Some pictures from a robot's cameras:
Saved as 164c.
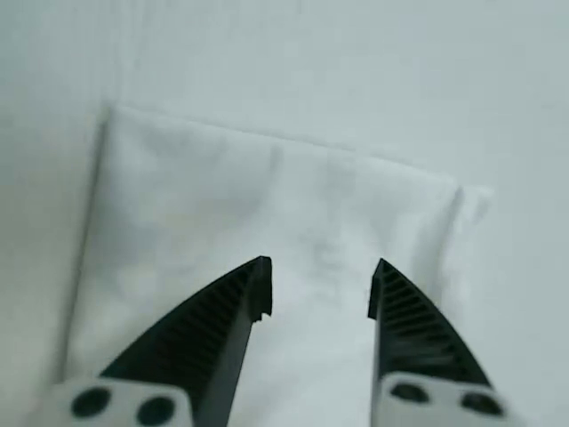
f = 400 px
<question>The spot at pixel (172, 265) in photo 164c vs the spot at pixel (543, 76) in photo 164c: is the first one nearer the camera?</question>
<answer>Yes</answer>
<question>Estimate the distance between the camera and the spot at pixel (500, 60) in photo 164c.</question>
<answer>About 9.5 inches</answer>
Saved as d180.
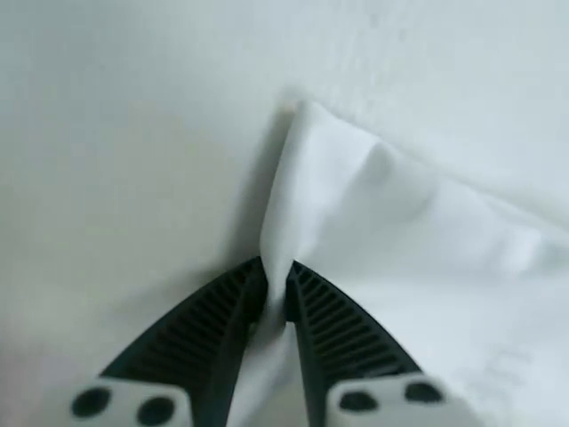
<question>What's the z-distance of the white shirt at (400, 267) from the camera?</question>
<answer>About 5.3 inches</answer>
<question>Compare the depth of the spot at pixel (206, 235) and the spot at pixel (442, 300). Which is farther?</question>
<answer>The spot at pixel (442, 300)</answer>
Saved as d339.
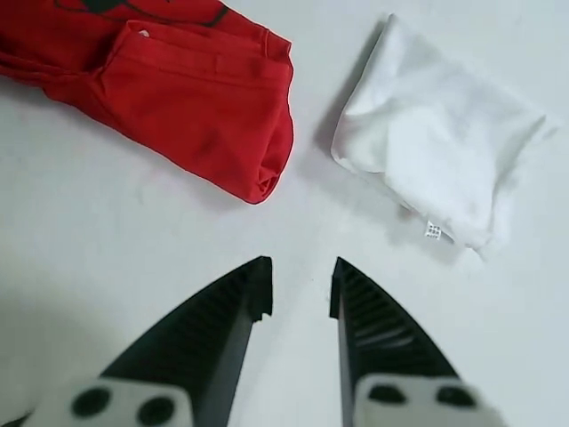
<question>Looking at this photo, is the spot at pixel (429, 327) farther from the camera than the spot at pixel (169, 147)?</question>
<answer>Yes</answer>
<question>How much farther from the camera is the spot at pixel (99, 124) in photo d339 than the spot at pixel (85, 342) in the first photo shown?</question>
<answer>3.9 inches</answer>
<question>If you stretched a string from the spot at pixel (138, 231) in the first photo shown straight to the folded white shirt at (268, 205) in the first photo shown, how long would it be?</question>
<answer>About 2.3 inches</answer>
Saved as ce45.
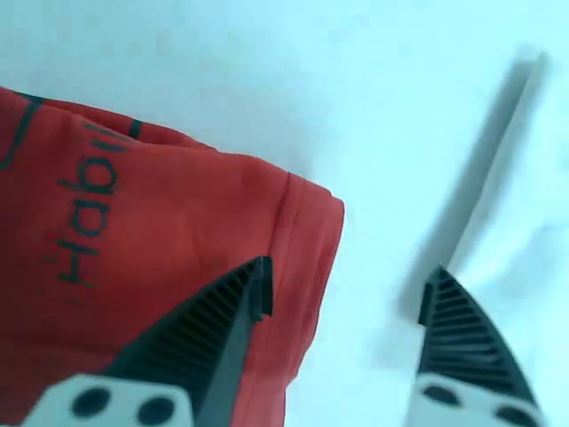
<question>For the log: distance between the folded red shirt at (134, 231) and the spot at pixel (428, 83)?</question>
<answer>About 5.2 inches</answer>
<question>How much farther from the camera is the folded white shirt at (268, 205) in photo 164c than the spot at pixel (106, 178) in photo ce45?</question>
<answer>2.4 inches</answer>
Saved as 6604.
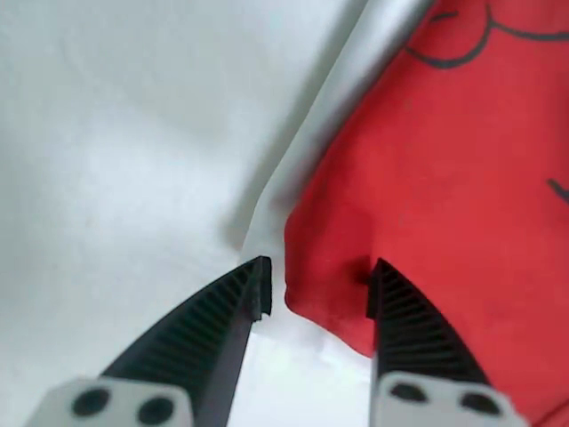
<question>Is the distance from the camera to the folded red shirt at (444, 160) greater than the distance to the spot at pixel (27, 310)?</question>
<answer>No</answer>
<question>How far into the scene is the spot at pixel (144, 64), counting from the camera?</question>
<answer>About 5.7 inches</answer>
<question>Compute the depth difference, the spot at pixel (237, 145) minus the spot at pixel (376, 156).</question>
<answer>About 0.8 inches</answer>
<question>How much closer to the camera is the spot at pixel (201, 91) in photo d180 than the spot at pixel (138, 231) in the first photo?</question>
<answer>2.3 inches</answer>
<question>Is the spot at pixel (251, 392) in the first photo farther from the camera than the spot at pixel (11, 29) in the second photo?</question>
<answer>Yes</answer>
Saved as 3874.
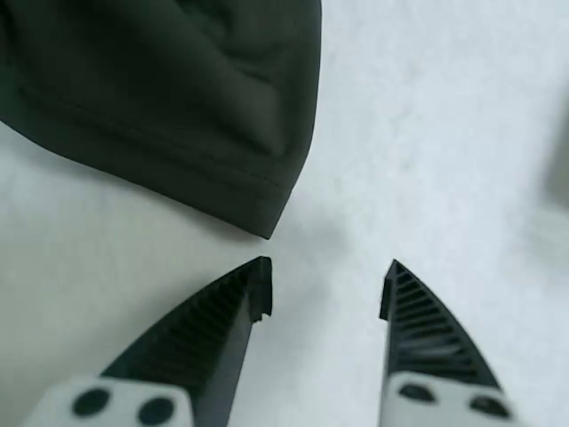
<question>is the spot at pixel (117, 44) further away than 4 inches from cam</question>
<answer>Yes</answer>
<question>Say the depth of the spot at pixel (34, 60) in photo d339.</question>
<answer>About 9.6 inches</answer>
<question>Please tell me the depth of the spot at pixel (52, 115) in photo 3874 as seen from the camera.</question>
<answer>About 5.7 inches</answer>
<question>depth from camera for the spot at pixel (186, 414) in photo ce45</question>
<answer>About 2.8 inches</answer>
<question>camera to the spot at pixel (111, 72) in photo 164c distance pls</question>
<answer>About 7.2 inches</answer>
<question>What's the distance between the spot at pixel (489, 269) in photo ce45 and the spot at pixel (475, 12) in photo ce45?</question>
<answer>About 4.2 inches</answer>
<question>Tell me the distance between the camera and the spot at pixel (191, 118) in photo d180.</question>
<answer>About 4.5 inches</answer>
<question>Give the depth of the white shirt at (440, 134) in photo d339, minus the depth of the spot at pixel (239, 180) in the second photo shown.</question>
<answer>7.9 inches</answer>
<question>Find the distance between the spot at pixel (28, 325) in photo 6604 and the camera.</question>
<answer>About 7.1 inches</answer>
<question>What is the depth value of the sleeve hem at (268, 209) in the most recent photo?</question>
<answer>About 5.8 inches</answer>
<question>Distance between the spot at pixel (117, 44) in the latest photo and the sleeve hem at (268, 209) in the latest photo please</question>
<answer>About 3.2 inches</answer>
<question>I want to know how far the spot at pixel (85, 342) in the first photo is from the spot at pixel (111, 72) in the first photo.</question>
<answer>About 4.7 inches</answer>
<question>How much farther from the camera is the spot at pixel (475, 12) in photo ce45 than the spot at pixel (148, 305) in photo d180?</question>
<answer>1.9 inches</answer>
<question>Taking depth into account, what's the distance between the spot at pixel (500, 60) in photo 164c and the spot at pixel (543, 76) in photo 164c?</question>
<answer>About 1.3 inches</answer>
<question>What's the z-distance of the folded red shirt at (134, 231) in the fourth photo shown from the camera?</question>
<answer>About 5.0 inches</answer>
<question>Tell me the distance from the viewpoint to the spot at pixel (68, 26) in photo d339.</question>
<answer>About 9.8 inches</answer>
